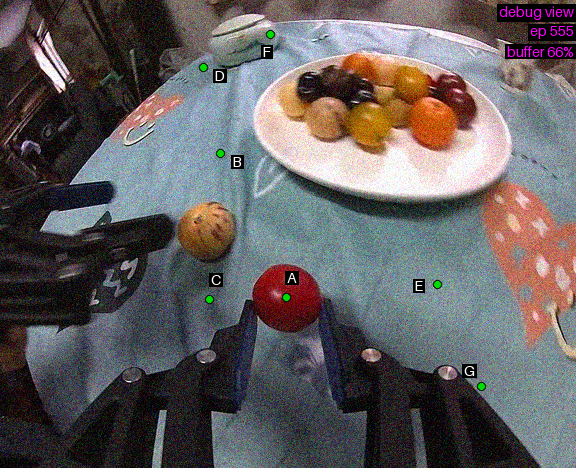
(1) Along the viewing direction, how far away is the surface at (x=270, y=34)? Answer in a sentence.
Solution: The surface at (x=270, y=34) sits 37.0 centimetres from the camera.
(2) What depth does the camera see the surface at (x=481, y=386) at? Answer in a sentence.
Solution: The surface at (x=481, y=386) lies at roughly 10.4 centimetres from the camera.
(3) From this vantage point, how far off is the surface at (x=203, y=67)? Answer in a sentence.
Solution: From the lens, the surface at (x=203, y=67) is about 43.4 centimetres away.
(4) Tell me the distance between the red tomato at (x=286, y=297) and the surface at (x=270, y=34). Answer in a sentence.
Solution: The vector from the red tomato at (x=286, y=297) to the surface at (x=270, y=34) has a length of 47.9 centimetres.
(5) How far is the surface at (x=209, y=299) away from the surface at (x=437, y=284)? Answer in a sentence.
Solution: The surface at (x=437, y=284) lies at a distance from the surface at (x=209, y=299) of about 15.8 centimetres.
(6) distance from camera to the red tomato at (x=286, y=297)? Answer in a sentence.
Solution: The range from the camera to the red tomato at (x=286, y=297) is 10.7 centimetres.
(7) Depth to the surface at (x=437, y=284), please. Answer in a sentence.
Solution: From the lens, the surface at (x=437, y=284) is about 14.4 centimetres away.
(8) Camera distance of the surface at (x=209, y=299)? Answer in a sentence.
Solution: In this image, the depth of the surface at (x=209, y=299) is roughly 17.6 centimetres.
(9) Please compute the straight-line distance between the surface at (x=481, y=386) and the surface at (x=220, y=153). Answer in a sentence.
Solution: distance from the surface at (x=481, y=386) to the surface at (x=220, y=153) is roughly 30.5 centimetres
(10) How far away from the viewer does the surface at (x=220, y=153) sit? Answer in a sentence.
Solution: The depth of the surface at (x=220, y=153) is 25.8 centimetres.
